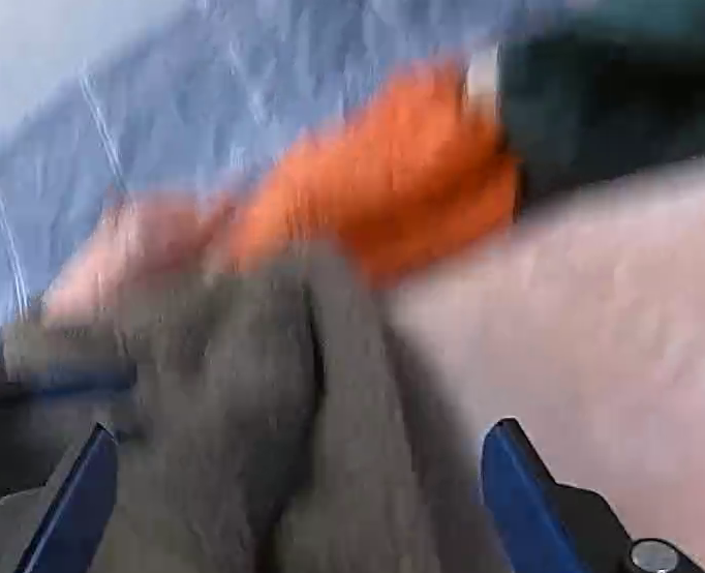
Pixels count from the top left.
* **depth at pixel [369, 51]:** 118.7 centimetres
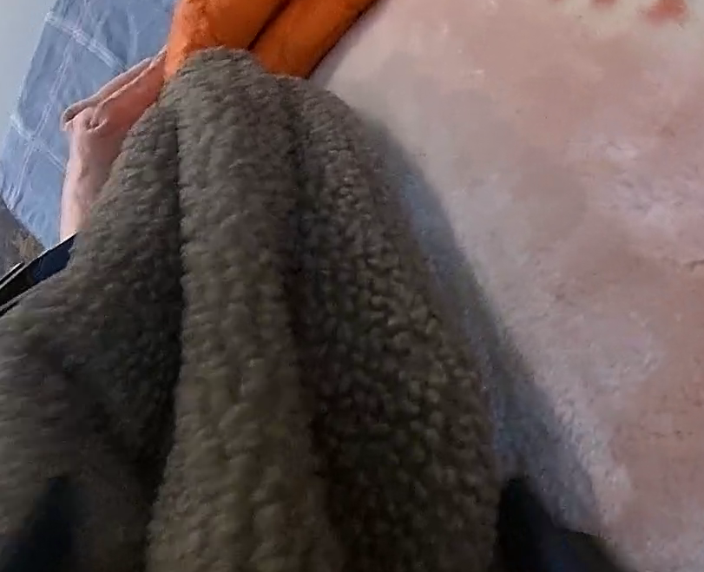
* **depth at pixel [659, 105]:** 10.6 centimetres
